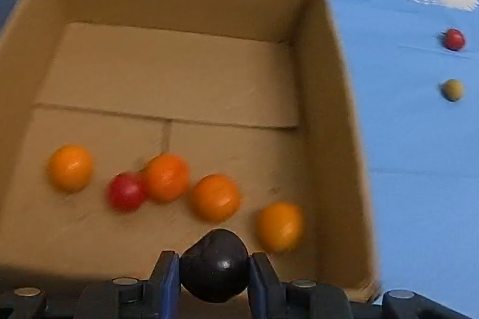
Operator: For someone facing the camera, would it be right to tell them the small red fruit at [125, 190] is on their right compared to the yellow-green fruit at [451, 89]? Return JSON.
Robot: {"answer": "yes"}
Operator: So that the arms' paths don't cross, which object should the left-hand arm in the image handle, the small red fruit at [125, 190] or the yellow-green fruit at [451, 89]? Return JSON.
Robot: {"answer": "the small red fruit"}
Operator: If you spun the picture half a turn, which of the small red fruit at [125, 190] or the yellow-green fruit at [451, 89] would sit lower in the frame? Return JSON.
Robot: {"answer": "the yellow-green fruit"}
